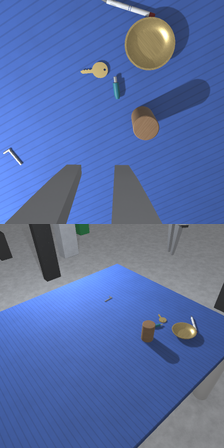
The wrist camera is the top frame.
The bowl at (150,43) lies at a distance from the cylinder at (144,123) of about 5.4 inches.
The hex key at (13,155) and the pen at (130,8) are 13.8 inches apart.
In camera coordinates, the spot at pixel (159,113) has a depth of 13.8 inches.
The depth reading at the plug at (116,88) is 13.1 inches.
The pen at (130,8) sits 11.8 inches from the camera.
